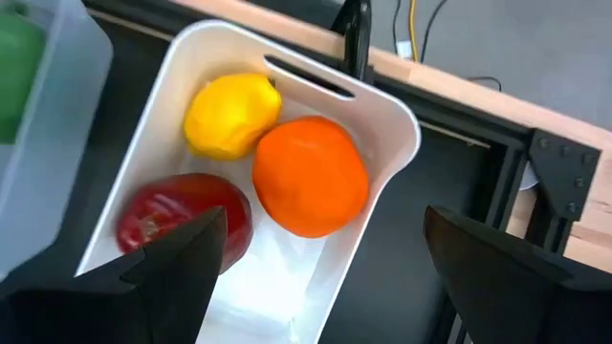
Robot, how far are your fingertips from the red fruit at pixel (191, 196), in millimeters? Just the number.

87

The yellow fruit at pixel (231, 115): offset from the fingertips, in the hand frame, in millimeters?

left by 54, up by 22, forward by 89

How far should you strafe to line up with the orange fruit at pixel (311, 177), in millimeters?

left by 7

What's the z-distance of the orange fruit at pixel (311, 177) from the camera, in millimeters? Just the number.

179

